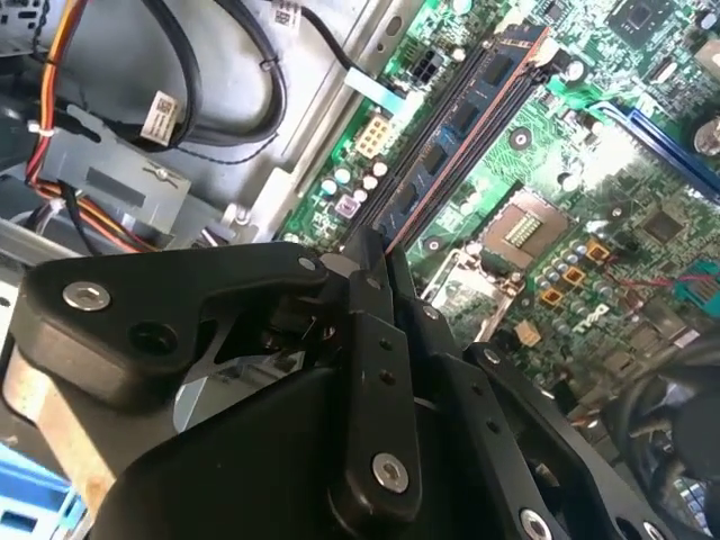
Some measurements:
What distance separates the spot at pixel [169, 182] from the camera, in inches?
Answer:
8 in.
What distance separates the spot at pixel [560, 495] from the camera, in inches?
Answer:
3 in.
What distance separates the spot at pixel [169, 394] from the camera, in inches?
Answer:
3 in.
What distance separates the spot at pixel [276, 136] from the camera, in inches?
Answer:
10 in.
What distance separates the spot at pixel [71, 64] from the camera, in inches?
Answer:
9 in.
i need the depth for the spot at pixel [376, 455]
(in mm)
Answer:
Looks like 64 mm.
